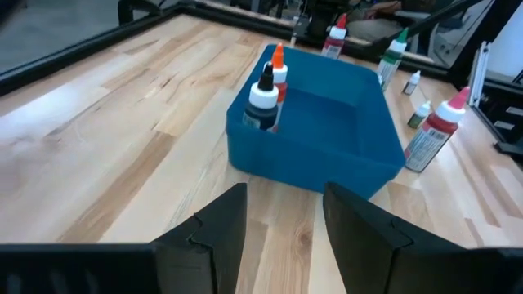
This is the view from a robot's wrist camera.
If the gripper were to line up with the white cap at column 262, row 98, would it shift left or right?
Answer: Left
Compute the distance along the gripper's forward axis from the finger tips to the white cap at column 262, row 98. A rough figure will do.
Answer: Approximately 15 cm
